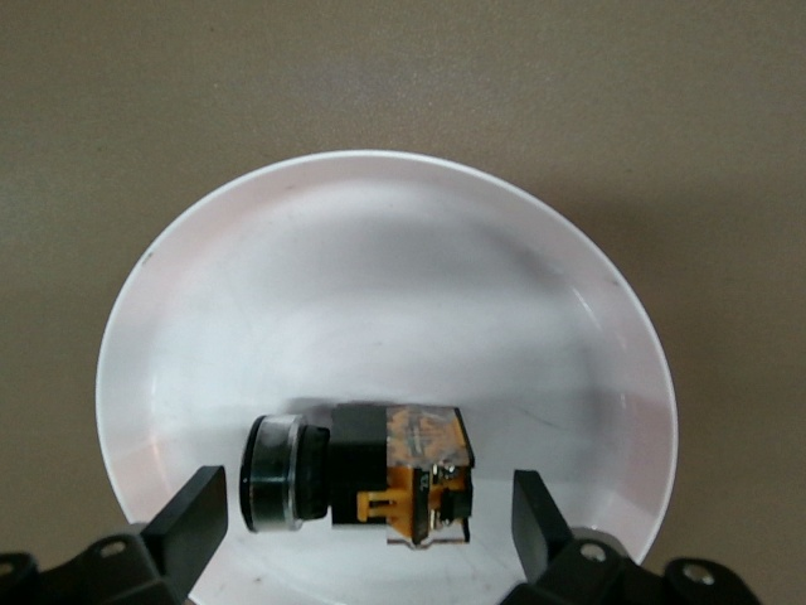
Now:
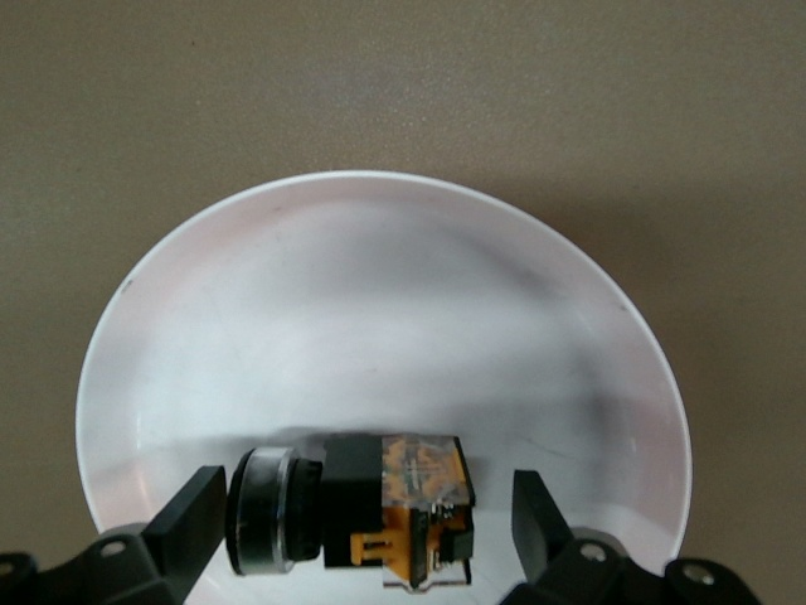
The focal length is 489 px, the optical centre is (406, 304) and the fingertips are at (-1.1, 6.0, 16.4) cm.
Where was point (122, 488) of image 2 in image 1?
[137, 452]
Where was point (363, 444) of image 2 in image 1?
[368, 412]
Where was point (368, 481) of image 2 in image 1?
[374, 445]
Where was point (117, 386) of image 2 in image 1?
[135, 357]
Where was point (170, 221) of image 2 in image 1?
[187, 198]
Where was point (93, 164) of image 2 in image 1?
[114, 143]
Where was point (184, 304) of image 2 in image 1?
[199, 279]
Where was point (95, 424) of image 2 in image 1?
[113, 393]
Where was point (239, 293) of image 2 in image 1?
[252, 269]
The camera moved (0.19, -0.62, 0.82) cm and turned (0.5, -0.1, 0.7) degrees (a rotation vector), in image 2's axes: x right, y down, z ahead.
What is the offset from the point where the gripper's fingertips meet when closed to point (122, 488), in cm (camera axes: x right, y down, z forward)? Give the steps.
In image 1: (137, 452)
Lens distortion: small
With the camera's turn undone = (137, 452) rotated by (-0.5, 0.1, -0.7) degrees = (139, 460)
Disparity in y = 460 − 488 = -28 px
Pixels from centre = 460 − 304 = 156 px
Depth = (focal length × move down − pixels from centre × move ahead) / disparity = (489 × (-0.62) − 156 × 0.82) / (-28) = (-303.18 − 127.92) / (-28) = -431.1 / (-28) = 15.4 cm
Right of the camera = (x − centre x) × depth / focal length = (122 − 406) × 15.4 / 489 = -8.9 cm
Down from the camera = (y − centre y) × depth / focal length = (488 − 304) × 15.4 / 489 = 5.8 cm
From the fingertips = (right, down, depth) − fingertips = (-8.9, 5.8, 15.4) − (-1.1, 6.0, 16.4) = (-7.8, -0.2, -1.0) cm
Would closing now pinch that exact spot? no
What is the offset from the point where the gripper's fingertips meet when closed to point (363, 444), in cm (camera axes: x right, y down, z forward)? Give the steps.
In image 1: (368, 412)
Lens distortion: small
With the camera's turn undone = (368, 412) rotated by (-0.5, 0.1, -0.7) degrees = (370, 417)
Disparity in y = 417 − 444 = -27 px
Pixels from centre = 417 − 304 = 113 px
Depth = (focal length × move down − pixels from centre × move ahead) / disparity = (489 × (-0.62) − 113 × 0.82) / (-27) = (-303.18 − 92.66) / (-27) = -395.84 / (-27) = 14.7 cm
Right of the camera = (x − centre x) × depth / focal length = (363 − 406) × 14.7 / 489 = -1.3 cm
Down from the camera = (y − centre y) × depth / focal length = (444 − 304) × 14.7 / 489 = 4.2 cm
From the fingertips = (right, down, depth) − fingertips = (-1.3, 4.2, 14.7) − (-1.1, 6.0, 16.4) = (-0.2, -1.8, -1.7) cm
Would closing now pinch that exact spot? no
